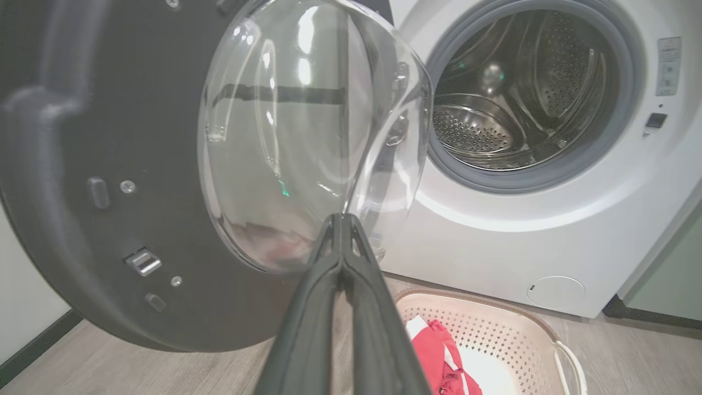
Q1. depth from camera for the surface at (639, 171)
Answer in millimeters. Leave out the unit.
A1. 427

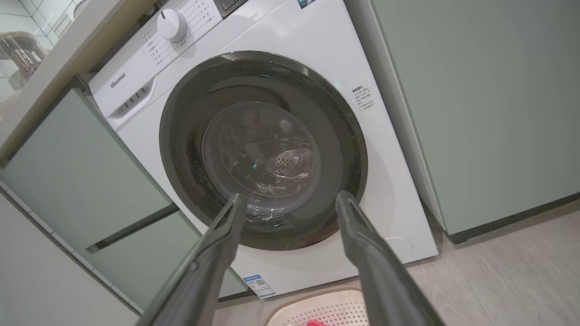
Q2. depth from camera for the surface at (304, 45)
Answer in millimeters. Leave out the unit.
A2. 412

